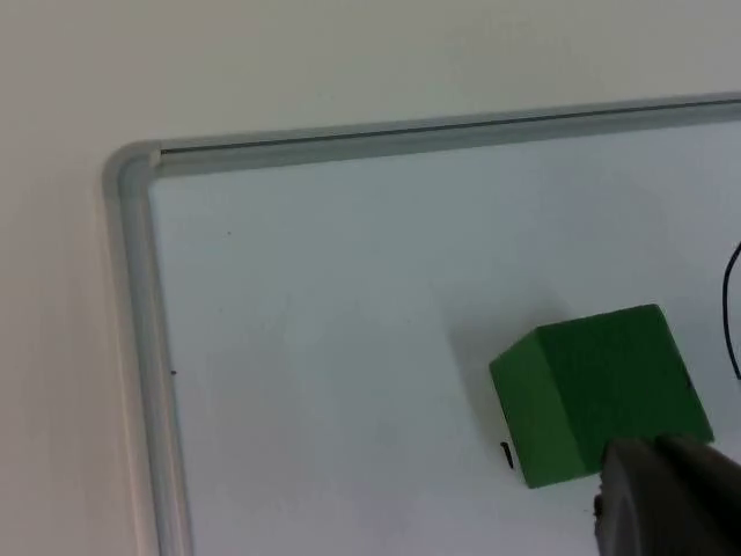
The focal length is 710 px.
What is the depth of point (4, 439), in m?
0.25
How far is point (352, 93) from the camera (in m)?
0.34
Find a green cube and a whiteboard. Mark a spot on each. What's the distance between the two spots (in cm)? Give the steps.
Green cube: pixel (601, 393), depth ~ 23.5 cm
Whiteboard: pixel (325, 349), depth ~ 28.6 cm
Offset in the image plane ~ 9.5 cm
Depth offset = 28.6 - 23.5 = 5.1 cm
Distance = sqrt(offset in the image plane**2 + depth offset**2) = sqrt(9.5**2 + 5.1**2) = 10.8 cm
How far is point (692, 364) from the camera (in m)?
0.31
